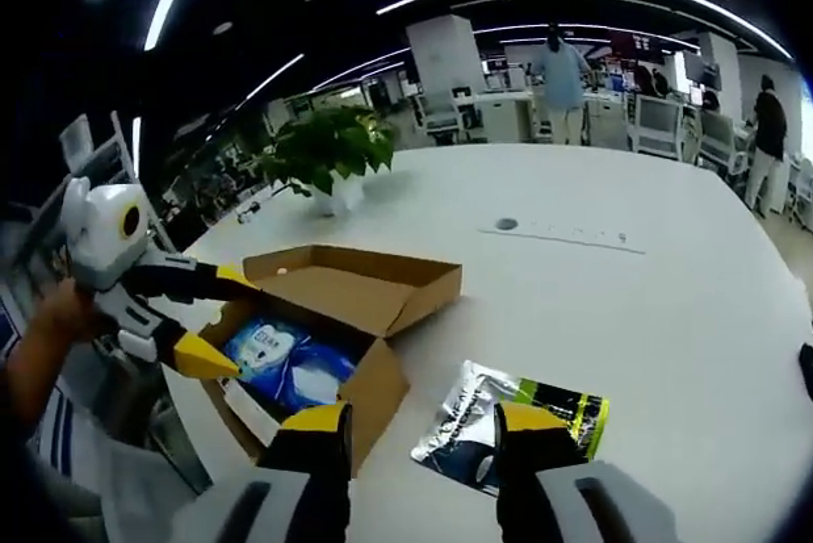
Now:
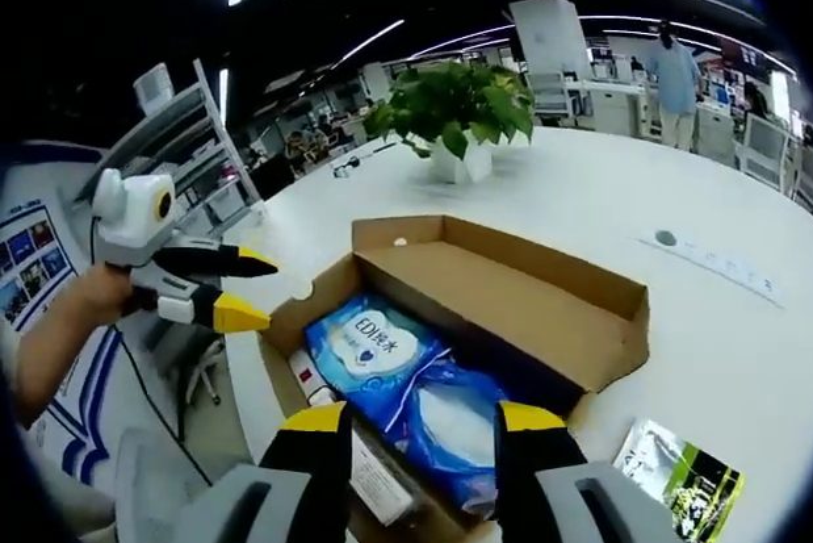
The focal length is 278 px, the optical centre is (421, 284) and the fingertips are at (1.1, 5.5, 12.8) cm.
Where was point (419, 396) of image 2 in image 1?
[292, 371]
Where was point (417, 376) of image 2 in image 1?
[290, 358]
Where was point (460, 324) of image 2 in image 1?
[310, 316]
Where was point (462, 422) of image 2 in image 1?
[318, 380]
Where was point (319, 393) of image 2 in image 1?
[234, 389]
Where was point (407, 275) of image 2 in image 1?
[283, 293]
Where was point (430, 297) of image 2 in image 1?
[298, 305]
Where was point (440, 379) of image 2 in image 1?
[305, 357]
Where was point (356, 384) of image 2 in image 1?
[256, 374]
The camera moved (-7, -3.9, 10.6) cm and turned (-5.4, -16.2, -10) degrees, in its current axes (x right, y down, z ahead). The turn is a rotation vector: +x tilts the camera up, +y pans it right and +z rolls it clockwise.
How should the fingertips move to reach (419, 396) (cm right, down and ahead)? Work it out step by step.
Same point in image 1: (292, 371)
Lens distortion: noticeable, but triangulation still works here
Corrected for the turn = (292, 371) rotated by (5.4, 16.2, 10) degrees = (371, 322)
Disparity in y = 322 - 396 = -74 px
Pixels from centre = 322 - 284 = 38 px
Depth = (focal length * move down - pixels from centre * move ahead) / disparity = (278 * (-3.9) - 38 * 10.6) / (-74) = (-1084.2 - 402.8) / (-74) = -1487 / (-74) = 20.1 cm
Right of the camera ≈ -0.1 cm
Down from the camera ≈ 8.6 cm
From the fingertips = (right, down, depth) - fingertips = (-0.1, 8.6, 20.1) - (1.1, 5.5, 12.8) = (-1.2, 3.1, 7.3) cm
If I closed now, would that point be between the fingertips? no
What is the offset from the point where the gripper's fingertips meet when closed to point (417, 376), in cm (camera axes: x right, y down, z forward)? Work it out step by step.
Same point in image 1: (290, 358)
Lens distortion: noticeable, but triangulation still works here
Corrected for the turn = (290, 358) rotated by (5.4, 16.2, 10) degrees = (371, 311)
Disparity in y = 311 - 376 = -65 px
Pixels from centre = 311 - 284 = 27 px
Depth = (focal length * move down - pixels from centre * move ahead) / disparity = (278 * (-3.9) - 27 * 10.6) / (-65) = (-1084.2 - 286.2) / (-65) = -1370.4 / (-65) = 21.1 cm
Right of the camera ≈ -0.3 cm
Down from the camera ≈ 7.3 cm
From the fingertips = (right, down, depth) - fingertips = (-0.3, 7.3, 21.1) - (1.1, 5.5, 12.8) = (-1.4, 1.8, 8.3) cm
If I closed now, would that point be between the fingertips? no
